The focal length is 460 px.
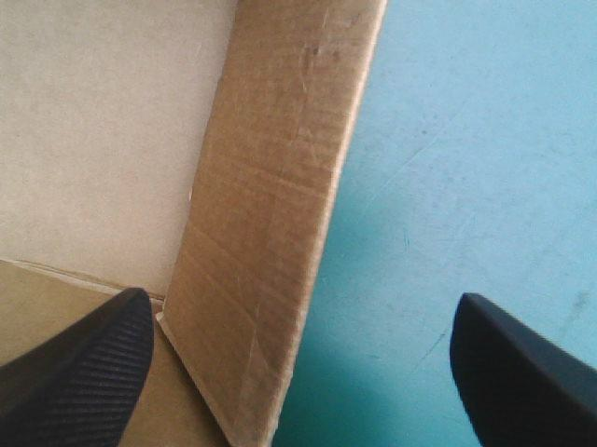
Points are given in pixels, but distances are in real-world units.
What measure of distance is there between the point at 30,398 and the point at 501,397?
87 mm

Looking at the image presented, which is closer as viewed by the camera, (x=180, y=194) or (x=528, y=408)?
(x=528, y=408)

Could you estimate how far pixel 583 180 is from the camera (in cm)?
23.9

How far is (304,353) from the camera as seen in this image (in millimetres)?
249

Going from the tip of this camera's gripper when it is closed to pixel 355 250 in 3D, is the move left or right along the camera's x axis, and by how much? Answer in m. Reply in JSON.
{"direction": "right", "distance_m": 0.030}

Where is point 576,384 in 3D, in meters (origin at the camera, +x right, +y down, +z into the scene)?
(0.047, 0.031, 0.078)

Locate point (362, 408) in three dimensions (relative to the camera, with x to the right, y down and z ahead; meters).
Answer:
(0.035, 0.112, 0.250)

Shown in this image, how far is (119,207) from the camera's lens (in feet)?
0.807

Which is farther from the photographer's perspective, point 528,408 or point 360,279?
point 360,279

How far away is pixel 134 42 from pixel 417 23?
0.146m

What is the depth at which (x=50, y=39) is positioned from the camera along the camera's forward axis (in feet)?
0.790

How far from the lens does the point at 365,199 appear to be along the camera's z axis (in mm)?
243

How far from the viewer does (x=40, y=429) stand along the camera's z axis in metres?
0.072

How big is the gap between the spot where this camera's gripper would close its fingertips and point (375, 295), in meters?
0.131

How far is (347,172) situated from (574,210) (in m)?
0.118

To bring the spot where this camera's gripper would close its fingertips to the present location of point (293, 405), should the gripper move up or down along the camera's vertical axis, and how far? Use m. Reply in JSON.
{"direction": "down", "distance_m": 0.078}

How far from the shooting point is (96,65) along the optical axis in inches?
9.49

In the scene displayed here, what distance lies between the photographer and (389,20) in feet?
0.780

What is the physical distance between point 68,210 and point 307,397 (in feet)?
0.533

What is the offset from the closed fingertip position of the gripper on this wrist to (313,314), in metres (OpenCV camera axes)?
(0.007, 0.028, 0.125)

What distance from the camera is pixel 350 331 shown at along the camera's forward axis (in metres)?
0.248

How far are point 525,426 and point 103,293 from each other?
21.6 cm

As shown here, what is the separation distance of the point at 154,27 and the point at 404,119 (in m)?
0.138

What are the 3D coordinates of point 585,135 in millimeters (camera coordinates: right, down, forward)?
(147, -34, 237)

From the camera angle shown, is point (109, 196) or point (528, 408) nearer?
point (528, 408)
